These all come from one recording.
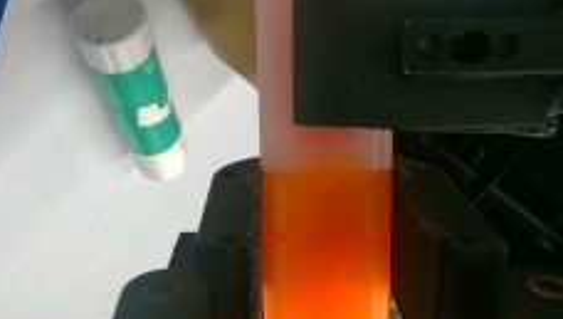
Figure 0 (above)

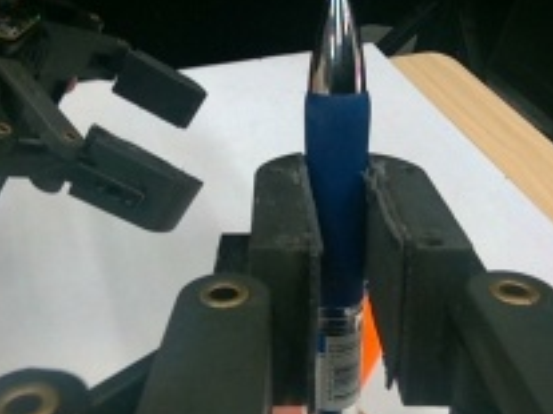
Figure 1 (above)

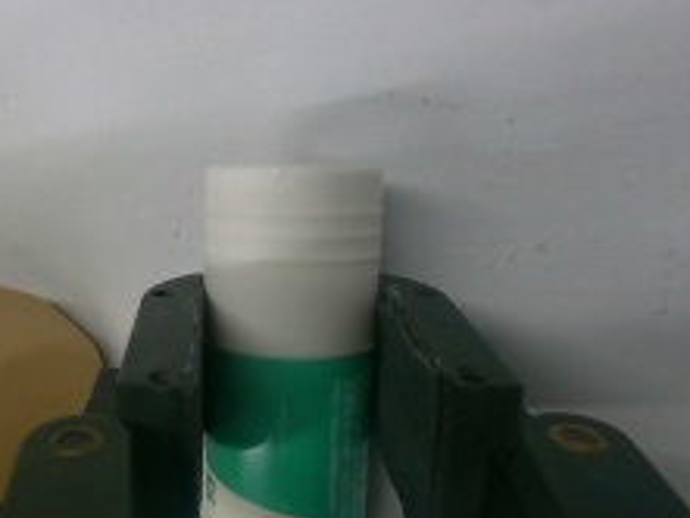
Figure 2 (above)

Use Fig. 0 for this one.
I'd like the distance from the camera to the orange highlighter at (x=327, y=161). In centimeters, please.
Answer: 8.5
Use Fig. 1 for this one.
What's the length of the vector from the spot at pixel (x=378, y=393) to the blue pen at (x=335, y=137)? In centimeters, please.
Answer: 23.7
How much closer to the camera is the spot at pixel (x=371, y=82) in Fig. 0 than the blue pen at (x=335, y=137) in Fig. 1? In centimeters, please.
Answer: 2.5
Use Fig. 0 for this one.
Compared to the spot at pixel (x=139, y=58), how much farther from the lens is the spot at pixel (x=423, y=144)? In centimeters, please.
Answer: 190.1
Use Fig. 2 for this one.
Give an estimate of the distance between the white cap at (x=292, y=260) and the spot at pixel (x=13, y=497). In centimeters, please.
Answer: 4.0
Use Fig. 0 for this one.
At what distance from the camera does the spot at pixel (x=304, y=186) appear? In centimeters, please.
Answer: 8.5
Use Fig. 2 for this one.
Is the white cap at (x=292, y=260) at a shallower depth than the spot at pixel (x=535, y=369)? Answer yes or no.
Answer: yes
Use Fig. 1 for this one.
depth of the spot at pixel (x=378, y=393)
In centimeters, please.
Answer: 30.1
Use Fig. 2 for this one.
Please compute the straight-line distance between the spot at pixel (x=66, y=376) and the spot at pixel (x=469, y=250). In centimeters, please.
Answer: 7.5
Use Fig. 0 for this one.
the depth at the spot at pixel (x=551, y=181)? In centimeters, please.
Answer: 163.4
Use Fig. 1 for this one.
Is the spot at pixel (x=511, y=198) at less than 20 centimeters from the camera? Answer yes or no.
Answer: no
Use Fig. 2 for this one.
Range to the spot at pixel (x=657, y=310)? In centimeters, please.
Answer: 9.7
